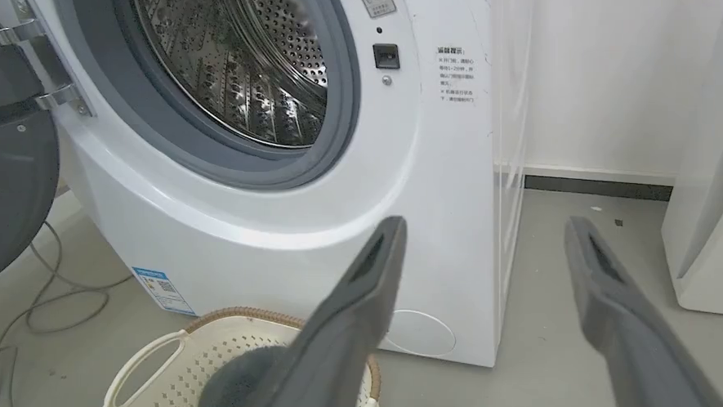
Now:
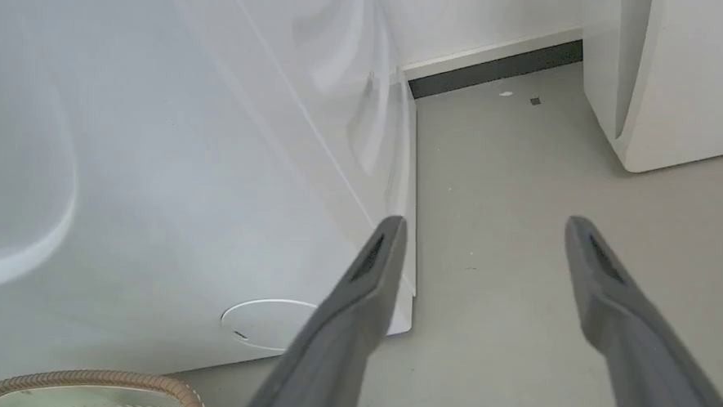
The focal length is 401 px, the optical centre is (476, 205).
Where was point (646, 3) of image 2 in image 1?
out of view
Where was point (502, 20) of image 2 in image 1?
[612, 155]
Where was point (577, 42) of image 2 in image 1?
[668, 188]
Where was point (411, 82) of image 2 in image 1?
[526, 176]
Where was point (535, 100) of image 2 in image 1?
[619, 221]
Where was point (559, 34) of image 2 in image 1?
[654, 177]
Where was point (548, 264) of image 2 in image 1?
[601, 355]
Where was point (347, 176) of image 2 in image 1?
[501, 254]
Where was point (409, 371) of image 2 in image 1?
[482, 396]
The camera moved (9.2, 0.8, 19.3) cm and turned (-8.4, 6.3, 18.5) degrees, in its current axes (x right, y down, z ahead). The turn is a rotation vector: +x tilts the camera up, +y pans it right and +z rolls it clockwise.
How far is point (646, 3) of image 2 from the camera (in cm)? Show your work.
Match in image 1: out of view, so can't triangulate
Depth: about 39.8 cm
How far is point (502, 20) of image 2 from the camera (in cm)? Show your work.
Match in image 1: (612, 155)
Lens distortion: small
Without the rotation = (612, 155) rotated by (8.4, -6.3, -18.5) degrees = (537, 63)
Parallax in y = 63 - 20 = 43 px
Pixels from centre = 63 - 205 = -142 px
Depth = (focal length * move down - pixels from centre * move ahead) / parallax = (401 * 0.8 - (-142) * 19.3) / 43 = (320.8 - (-2740.6)) / 43 = 3061.4 / 43 = 71.2 cm
